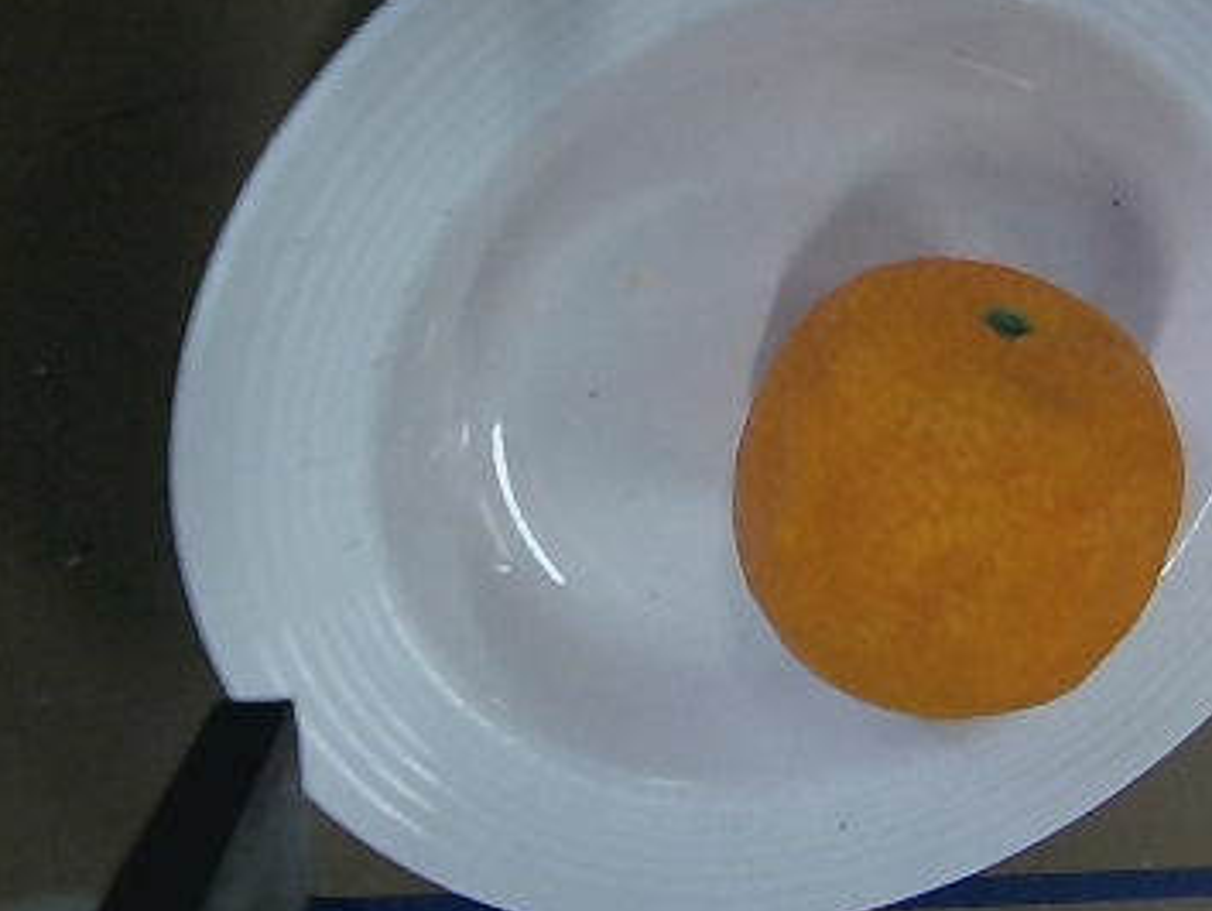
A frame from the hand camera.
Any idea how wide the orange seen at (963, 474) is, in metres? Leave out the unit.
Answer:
0.070
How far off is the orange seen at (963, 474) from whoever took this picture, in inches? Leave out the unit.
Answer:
9.6
